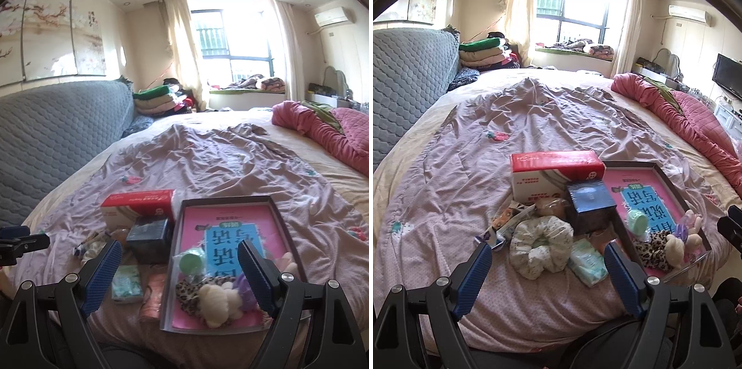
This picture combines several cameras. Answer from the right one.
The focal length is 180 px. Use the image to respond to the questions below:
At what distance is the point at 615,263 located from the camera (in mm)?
92

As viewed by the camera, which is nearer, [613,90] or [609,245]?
[609,245]

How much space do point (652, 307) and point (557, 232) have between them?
205mm

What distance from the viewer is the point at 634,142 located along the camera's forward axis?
57.3 centimetres

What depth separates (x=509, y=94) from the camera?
653 millimetres

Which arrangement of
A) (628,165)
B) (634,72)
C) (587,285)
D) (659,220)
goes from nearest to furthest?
(587,285) → (659,220) → (628,165) → (634,72)

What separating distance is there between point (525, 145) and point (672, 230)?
0.444 m

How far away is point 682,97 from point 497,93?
1.256 metres

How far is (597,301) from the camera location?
0.225 m

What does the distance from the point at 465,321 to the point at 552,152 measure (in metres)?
0.340

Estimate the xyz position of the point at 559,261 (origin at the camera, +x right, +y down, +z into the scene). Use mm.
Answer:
(4, 113, 241)

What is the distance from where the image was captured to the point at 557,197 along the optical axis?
34.4cm

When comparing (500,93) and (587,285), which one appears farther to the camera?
(500,93)

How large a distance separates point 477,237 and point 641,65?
359.7cm

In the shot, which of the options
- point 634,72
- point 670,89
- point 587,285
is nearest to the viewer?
point 587,285

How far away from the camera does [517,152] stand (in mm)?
469

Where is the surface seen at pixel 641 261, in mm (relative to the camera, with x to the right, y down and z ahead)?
(138, 122, 244)

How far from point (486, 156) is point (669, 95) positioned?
1.277 m

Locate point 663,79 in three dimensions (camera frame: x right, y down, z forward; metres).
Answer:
(1.672, -1.680, 2.044)

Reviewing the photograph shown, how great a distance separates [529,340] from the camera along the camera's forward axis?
0.179 m

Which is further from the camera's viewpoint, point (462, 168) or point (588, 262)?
point (462, 168)

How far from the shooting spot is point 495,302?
198 mm

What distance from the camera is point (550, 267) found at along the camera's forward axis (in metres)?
0.241
